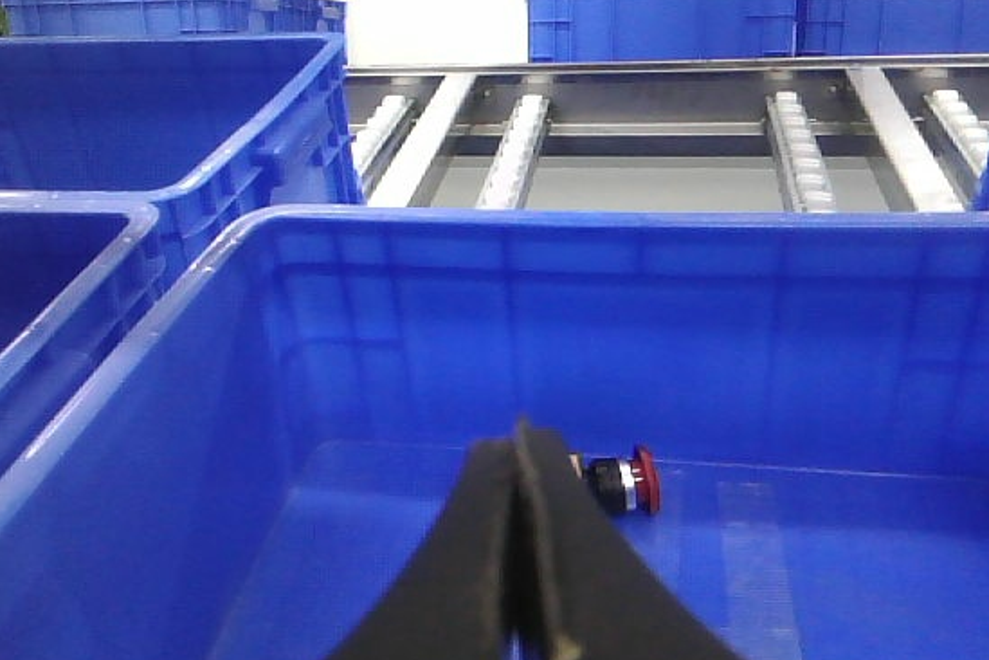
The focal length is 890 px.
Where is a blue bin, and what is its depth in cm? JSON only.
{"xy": [851, 388], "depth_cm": 47.7}
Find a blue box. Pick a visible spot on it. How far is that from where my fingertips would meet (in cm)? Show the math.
Where the fingertips would meet: at (521, 502), depth ~ 11.7 cm
Blue box: at (667, 9), depth ~ 145.3 cm
Ahead = object depth - fingertip depth = 145.3 - 11.7 = 133.6 cm
Right of the fingertips ~ 27.2 cm
Down from the fingertips ~ -43.8 cm
Distance = sqrt(ahead**2 + right**2 + down**2) = sqrt(133.6**2 + 27.2**2 + (-43.8)**2) = 143.2 cm
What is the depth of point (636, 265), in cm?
45.8
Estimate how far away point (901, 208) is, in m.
0.81
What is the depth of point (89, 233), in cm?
50.3
